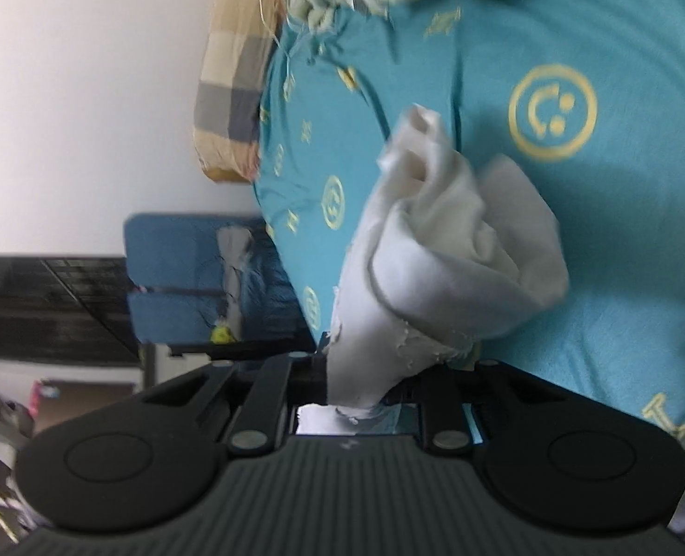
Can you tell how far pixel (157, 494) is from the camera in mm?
40
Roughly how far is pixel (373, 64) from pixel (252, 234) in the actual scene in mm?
926
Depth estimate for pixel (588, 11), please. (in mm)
143
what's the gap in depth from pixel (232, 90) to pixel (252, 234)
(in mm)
325
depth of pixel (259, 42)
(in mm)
832
